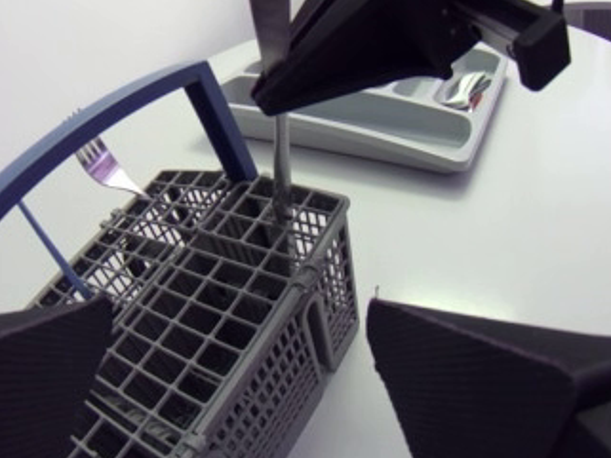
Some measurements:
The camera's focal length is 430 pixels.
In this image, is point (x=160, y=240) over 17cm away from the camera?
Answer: Yes
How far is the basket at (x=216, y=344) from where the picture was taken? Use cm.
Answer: Approx. 18cm
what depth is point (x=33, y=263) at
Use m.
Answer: Approx. 0.44m
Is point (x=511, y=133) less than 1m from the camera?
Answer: Yes
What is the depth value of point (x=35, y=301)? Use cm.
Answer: Approx. 22cm
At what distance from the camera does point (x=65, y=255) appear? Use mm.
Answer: Approx. 443mm
